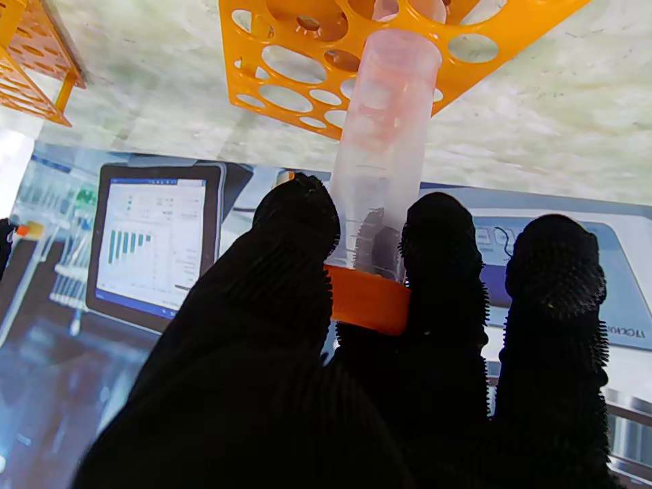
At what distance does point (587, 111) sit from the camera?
22.4 centimetres

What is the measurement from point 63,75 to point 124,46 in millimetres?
136

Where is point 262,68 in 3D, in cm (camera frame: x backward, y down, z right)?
(-17.9, -8.4, -3.0)

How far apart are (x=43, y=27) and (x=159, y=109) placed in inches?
5.86

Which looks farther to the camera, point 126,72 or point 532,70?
point 126,72

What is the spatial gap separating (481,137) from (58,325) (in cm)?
101.2

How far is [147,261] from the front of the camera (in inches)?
33.91

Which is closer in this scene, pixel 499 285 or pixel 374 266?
pixel 374 266

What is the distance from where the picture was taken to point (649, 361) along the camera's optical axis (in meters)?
0.445

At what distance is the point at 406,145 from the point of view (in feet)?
0.413

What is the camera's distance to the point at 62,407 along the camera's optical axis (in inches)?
33.45

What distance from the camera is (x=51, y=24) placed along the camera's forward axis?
0.298 metres

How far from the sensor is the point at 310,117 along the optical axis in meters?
0.218

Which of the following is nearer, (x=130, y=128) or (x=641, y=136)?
(x=641, y=136)

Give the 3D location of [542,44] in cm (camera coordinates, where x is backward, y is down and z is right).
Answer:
(-18.1, -10.2, 11.1)

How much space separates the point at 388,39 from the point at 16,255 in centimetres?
122.5

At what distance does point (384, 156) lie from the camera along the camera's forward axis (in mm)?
125

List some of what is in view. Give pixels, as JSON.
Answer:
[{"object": "orange-capped clear plastic test tube", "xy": [383, 155]}]
